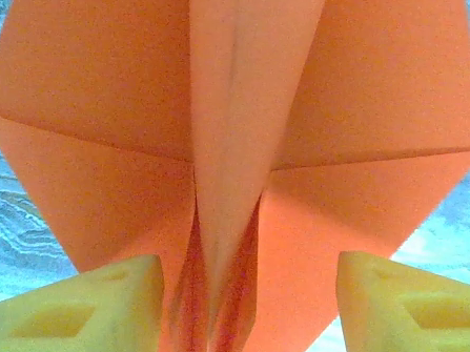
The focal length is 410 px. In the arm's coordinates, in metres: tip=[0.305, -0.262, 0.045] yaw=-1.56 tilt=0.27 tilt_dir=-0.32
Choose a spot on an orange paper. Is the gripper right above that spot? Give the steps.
Orange paper: pixel (228, 90)
Going straight down, the gripper lands at: (246, 269)
Error right in the image ≈ -0.005 m
Error up in the image ≈ 0.044 m
Image right, in the arm's axes = (cos(yaw), sin(yaw)) = (cos(-1.56), sin(-1.56)) = (0.011, -1.000)
Image up, in the arm's axes = (-sin(yaw), cos(yaw)) = (1.000, 0.011)
Move = error right * image right + error up * image up = -0.005 * (0.011, -1.000) + 0.044 * (1.000, 0.011) = (0.044, 0.005) m
Target = tip + move = (0.305, -0.262) + (0.044, 0.005) = (0.349, -0.257) m
Length of the move = sqrt(0.044^2 + 0.005^2) = 0.044 m
Lined up (within 0.02 m)? 0.044 >= 0.02, so no
